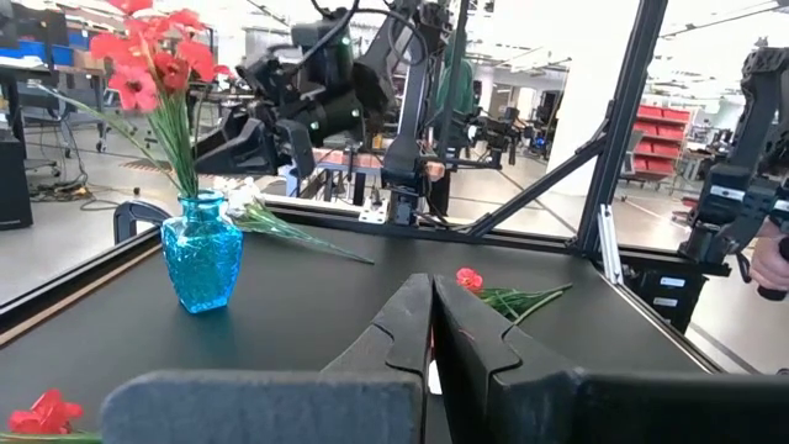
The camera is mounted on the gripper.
So how long's the blue vase at 201,238?
5 inches
